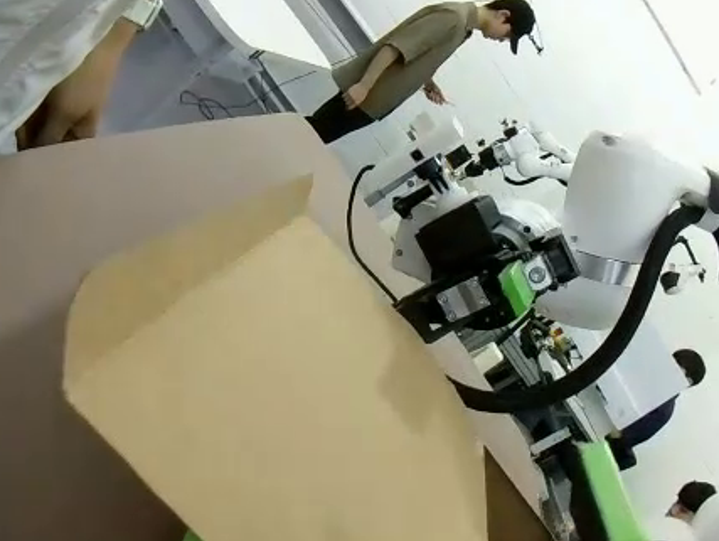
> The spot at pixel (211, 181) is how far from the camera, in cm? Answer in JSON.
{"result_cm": 43.9}
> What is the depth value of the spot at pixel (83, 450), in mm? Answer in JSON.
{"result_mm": 208}
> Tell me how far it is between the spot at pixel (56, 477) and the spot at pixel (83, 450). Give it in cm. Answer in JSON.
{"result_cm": 1.9}
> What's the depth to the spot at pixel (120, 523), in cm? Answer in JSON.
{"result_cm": 20.2}
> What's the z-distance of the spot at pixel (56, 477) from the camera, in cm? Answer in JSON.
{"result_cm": 19.0}
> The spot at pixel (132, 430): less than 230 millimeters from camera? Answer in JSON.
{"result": true}
